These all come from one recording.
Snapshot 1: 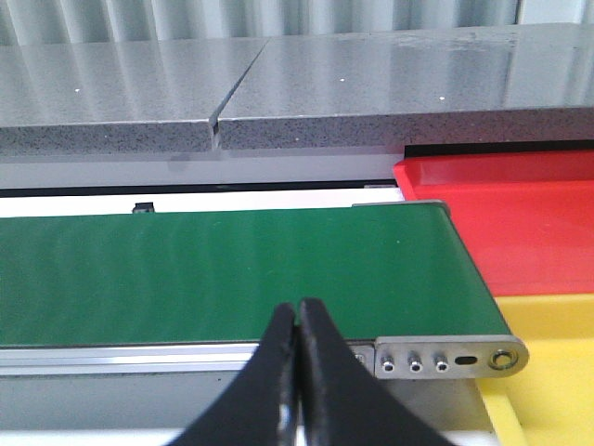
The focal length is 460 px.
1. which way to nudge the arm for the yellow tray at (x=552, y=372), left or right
right
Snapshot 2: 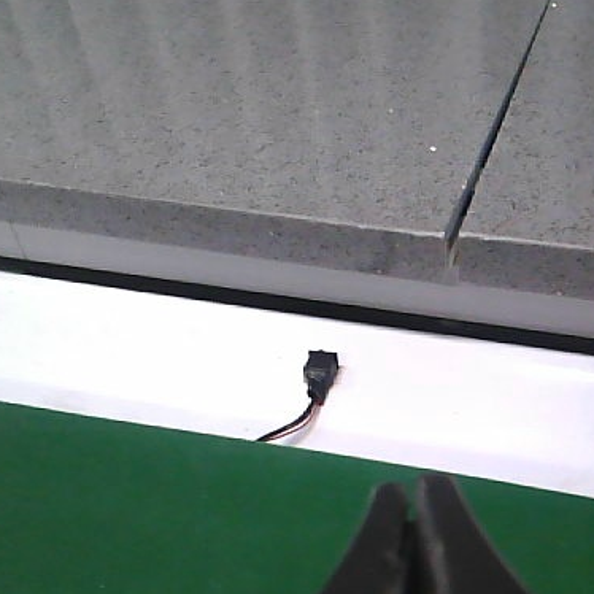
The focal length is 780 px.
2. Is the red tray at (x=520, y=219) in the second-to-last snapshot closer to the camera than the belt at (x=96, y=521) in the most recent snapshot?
no
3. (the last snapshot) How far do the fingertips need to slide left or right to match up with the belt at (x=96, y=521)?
left: 15.3 cm
